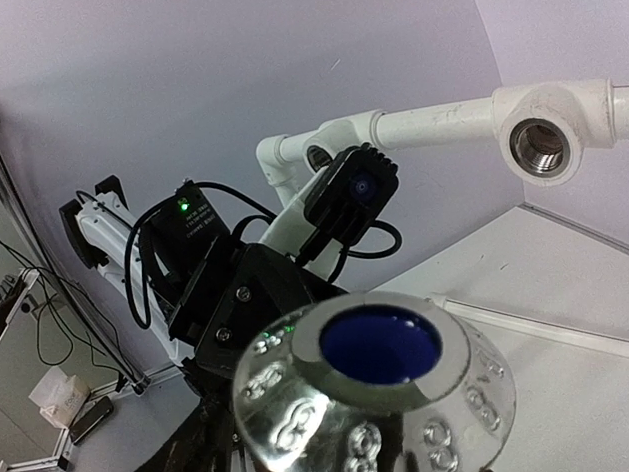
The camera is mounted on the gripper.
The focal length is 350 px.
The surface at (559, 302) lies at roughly 18.5 inches from the camera.
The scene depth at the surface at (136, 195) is 22.7 inches.
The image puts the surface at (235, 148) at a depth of 23.5 inches.
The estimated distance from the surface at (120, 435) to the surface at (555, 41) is 46.6 inches.
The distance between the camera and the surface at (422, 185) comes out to 27.9 inches.
